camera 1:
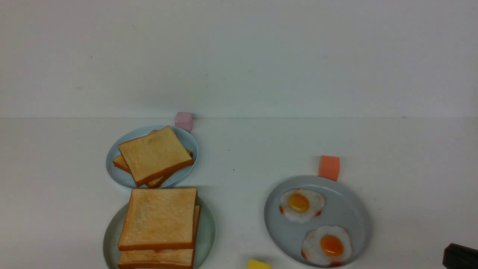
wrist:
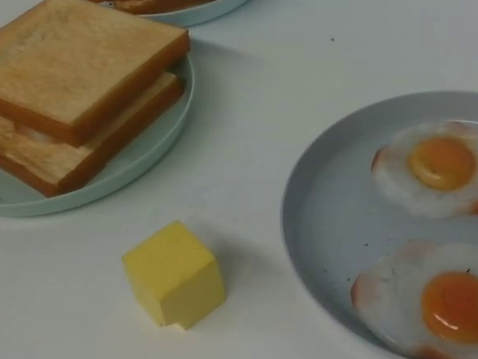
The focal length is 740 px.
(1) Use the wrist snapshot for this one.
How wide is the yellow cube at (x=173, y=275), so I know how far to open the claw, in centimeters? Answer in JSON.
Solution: {"answer_cm": 4.4}
